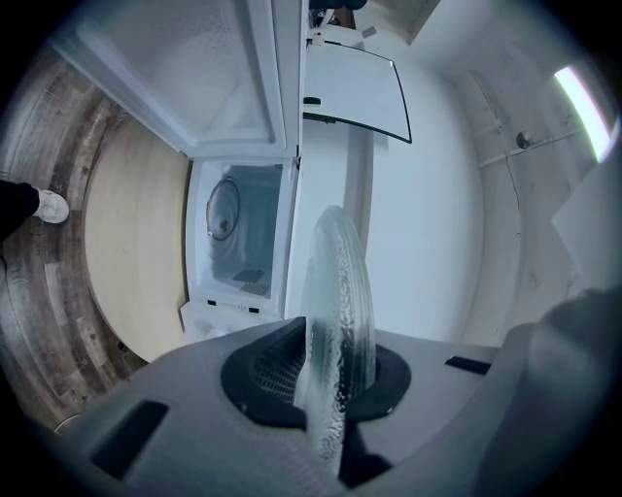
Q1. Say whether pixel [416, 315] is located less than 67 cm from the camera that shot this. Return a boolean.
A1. false

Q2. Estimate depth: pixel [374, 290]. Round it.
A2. around 96 cm

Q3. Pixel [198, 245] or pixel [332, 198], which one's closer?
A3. pixel [198, 245]

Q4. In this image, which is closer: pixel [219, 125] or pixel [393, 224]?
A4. pixel [219, 125]

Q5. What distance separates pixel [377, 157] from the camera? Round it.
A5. around 89 cm

